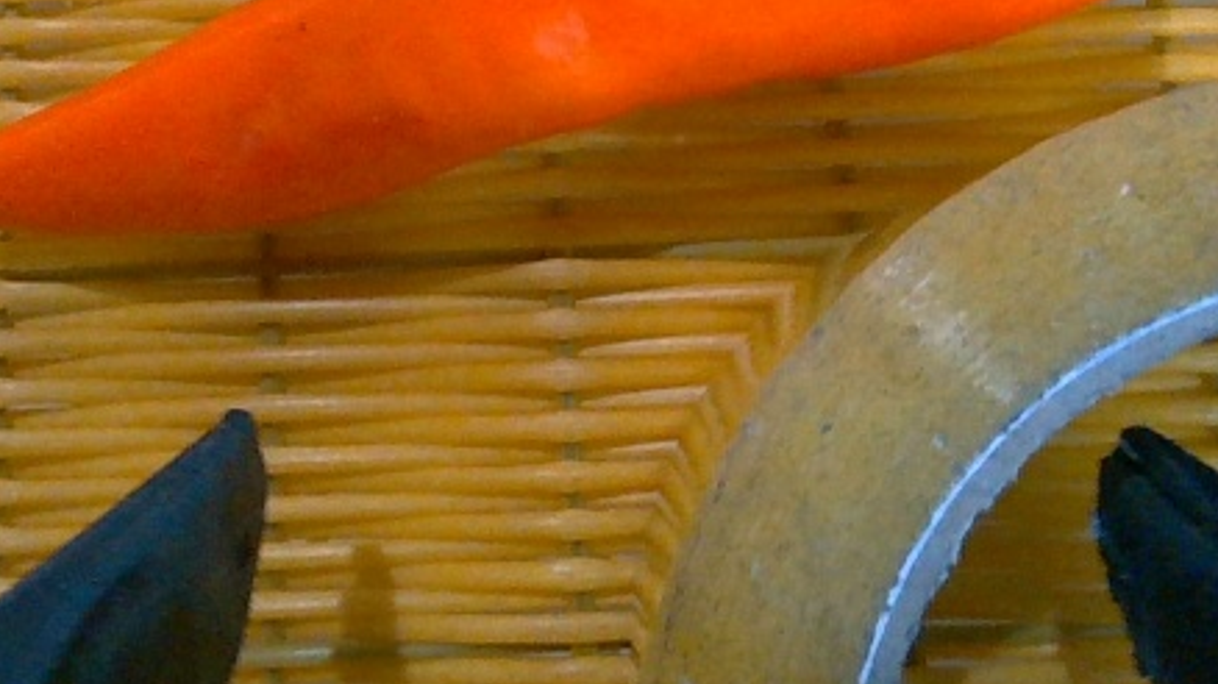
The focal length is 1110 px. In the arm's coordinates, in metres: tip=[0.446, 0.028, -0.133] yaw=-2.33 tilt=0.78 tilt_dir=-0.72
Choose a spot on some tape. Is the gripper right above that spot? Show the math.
Tape: at (991, 293)
Spot straight below the gripper: (668, 460)
Gap right in the picture ~ 0.021 m
Gap up in the picture ~ 0.010 m
Picture right, in the arm's axes = (cos(yaw), sin(yaw)) = (cos(-2.33), sin(-2.33)) = (-0.688, -0.725)
Picture up, in the arm's axes = (-sin(yaw), cos(yaw)) = (0.725, -0.688)
Move = gap right * picture right + gap up * picture up = 0.021 * (-0.688, -0.725) + 0.010 * (0.725, -0.688) = (-0.007, -0.022) m
Goal = tip + move = (0.446, 0.028) + (-0.007, -0.022) = (0.439, 0.006) m
Length of the move = sqrt((-0.007)**2 + (-0.022)**2) = 0.023 m
Lined up (within 0.02 m)? 0.023 >= 0.02, so no
